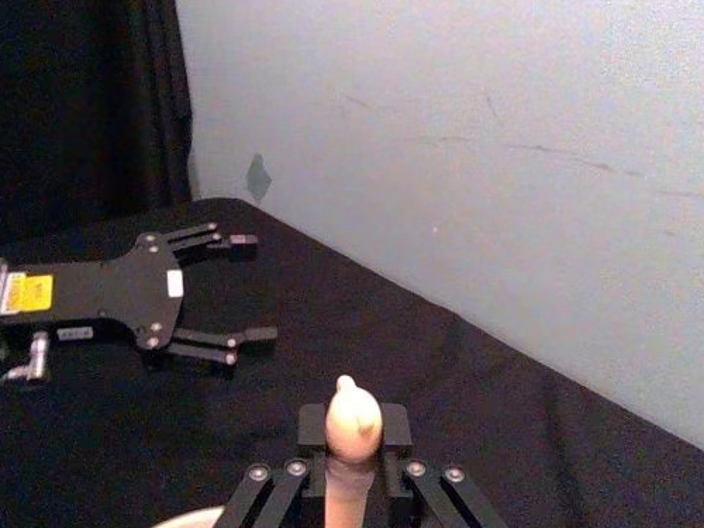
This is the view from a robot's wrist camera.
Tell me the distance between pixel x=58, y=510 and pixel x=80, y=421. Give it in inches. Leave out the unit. 3.2
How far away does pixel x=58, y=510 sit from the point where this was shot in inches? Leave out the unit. 12.9
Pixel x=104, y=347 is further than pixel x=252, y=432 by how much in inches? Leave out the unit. 3.5
